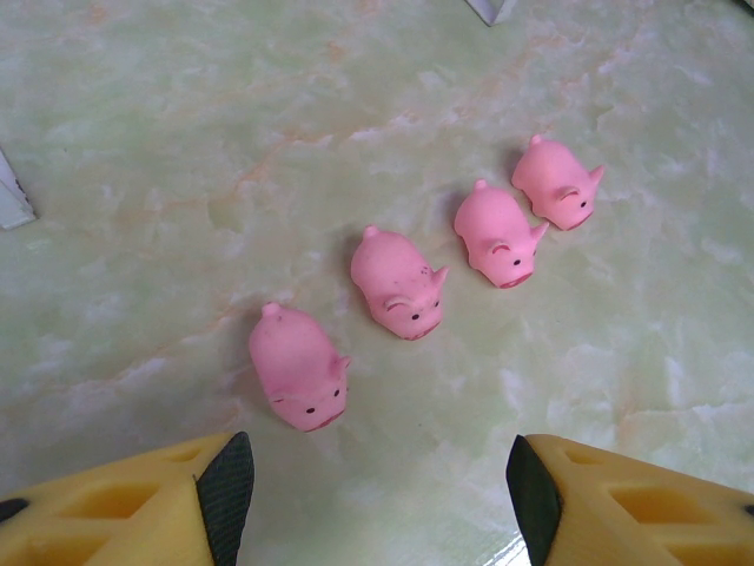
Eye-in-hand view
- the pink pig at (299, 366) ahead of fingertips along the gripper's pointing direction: 6.1 centimeters
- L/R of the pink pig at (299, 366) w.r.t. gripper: Left
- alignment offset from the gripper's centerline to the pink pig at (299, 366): Left: 3.0 centimeters; down: 3.5 centimeters
